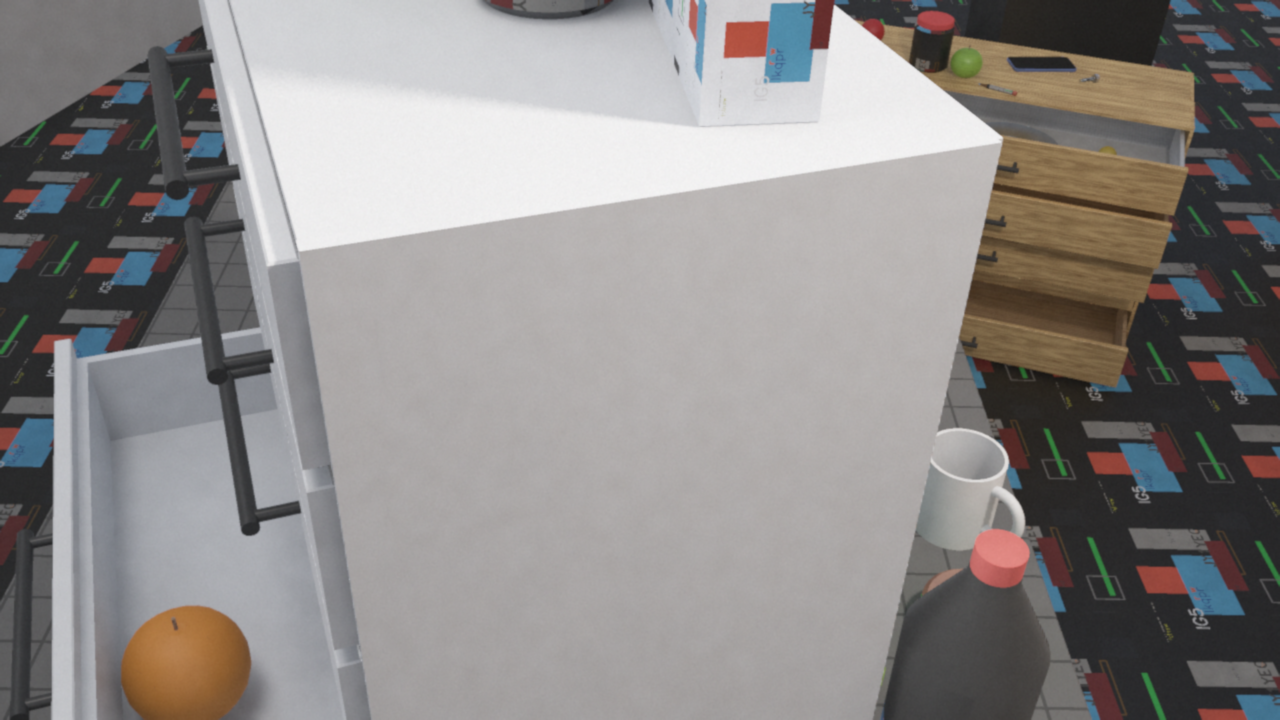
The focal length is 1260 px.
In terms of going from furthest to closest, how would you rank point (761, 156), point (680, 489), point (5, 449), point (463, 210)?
point (5, 449) > point (680, 489) > point (761, 156) > point (463, 210)

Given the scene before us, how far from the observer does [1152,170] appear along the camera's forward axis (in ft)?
8.16

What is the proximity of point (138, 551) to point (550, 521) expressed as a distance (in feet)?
1.66

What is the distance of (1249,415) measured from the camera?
2760 mm

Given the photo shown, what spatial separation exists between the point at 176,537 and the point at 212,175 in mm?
436

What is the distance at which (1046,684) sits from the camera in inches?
40.32

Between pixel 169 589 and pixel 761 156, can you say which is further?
pixel 169 589

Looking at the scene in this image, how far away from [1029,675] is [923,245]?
1.005ft

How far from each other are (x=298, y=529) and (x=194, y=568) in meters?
0.08

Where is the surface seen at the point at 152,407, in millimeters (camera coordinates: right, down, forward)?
(-402, 39, 1038)

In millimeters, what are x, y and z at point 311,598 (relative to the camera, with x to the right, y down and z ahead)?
(-238, 173, 911)

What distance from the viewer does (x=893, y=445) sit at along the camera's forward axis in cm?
62.6

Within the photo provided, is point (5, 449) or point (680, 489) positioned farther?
point (5, 449)

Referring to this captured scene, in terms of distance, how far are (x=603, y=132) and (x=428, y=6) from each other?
16.4cm

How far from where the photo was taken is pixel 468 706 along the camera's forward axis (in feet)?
2.06

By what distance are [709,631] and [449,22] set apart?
33.9cm

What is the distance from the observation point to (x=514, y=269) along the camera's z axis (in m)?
0.49

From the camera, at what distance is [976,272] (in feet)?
9.62

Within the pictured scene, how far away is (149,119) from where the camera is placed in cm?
373.8

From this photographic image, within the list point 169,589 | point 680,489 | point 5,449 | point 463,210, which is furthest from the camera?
point 5,449

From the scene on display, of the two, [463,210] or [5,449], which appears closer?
[463,210]

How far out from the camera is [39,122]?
145.57 inches

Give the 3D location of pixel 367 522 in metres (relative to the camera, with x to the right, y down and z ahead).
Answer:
(-0.116, 0.069, 0.535)
